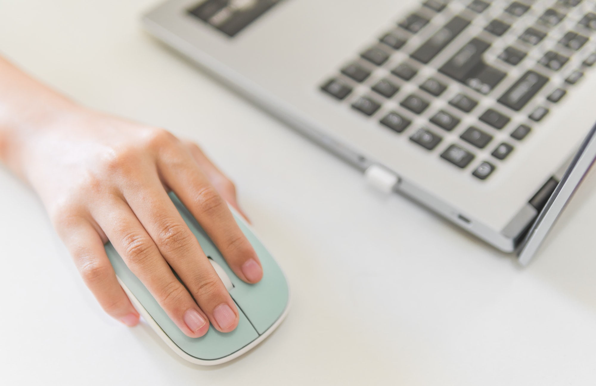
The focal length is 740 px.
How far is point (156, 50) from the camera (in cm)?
45.5
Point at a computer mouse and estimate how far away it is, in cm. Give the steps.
Pixel: (245, 295)
Endpoints: (123, 288), (286, 309)
Apparent size = sqrt((286 - 123)**2 + (309 - 288)**2) = 164 px
Real size ~ 7.2 cm
Distance from the camera = focal length * real size / apparent size = 740 * 7.2 / 164 = 32.5 cm
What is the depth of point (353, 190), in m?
0.380
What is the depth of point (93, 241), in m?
0.331
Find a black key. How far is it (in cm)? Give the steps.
Pixel: (473, 67)
Endpoints: (454, 55), (497, 84)
Apparent size = sqrt((497 - 454)**2 + (84 - 55)**2) = 52 px
Real size ~ 2.7 cm
Distance from the camera = focal length * real size / apparent size = 740 * 2.7 / 52 = 38.4 cm
